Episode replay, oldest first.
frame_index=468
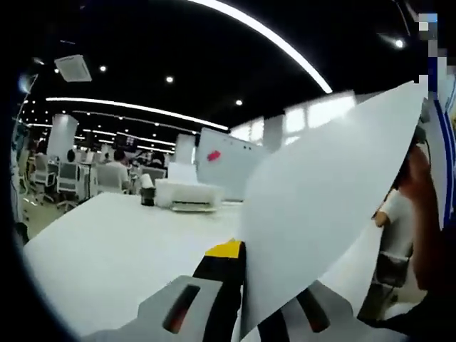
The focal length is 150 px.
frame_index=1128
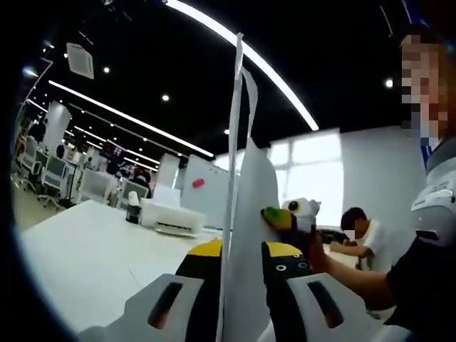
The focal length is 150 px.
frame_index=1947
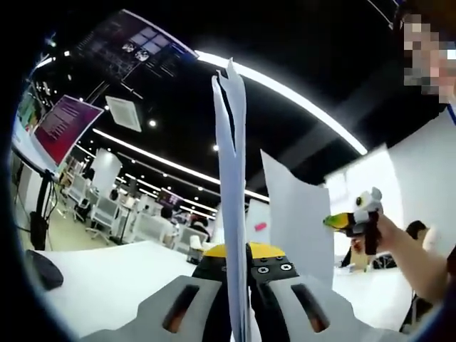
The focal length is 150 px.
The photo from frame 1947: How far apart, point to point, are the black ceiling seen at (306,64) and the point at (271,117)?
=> The point at (271,117) lies at a distance from the black ceiling seen at (306,64) of about 3.6 feet.
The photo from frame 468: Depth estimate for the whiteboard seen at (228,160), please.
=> Seen from the camera, the whiteboard seen at (228,160) lies at a depth of 4.4 feet.
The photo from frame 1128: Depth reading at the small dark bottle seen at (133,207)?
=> The picture puts the small dark bottle seen at (133,207) at a depth of 2.1 feet.
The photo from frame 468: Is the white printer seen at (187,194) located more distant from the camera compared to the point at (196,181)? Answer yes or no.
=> no
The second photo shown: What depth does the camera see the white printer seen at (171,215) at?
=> The camera sees the white printer seen at (171,215) at a depth of 2.6 feet.
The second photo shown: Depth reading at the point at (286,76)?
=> The range from the camera to the point at (286,76) is 6.1 feet.
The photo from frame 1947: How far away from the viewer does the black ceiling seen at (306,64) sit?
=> The black ceiling seen at (306,64) lies at roughly 4.6 feet from the camera.
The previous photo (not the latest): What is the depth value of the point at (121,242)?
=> As far as I can tell, the point at (121,242) is 1.1 feet from the camera.
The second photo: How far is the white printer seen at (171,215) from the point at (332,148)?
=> The actual distance between the white printer seen at (171,215) and the point at (332,148) is close to 8.8 feet.
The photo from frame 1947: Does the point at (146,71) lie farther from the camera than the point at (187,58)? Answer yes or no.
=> no
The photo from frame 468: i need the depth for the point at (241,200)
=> The depth at the point at (241,200) is 4.7 feet.
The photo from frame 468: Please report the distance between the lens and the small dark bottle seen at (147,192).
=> The distance between the camera and the small dark bottle seen at (147,192) comes out to 2.3 feet.
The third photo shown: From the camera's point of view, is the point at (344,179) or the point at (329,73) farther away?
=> Measured from the camera, the farther of the point at (329,73) and the point at (344,179) is the point at (344,179).
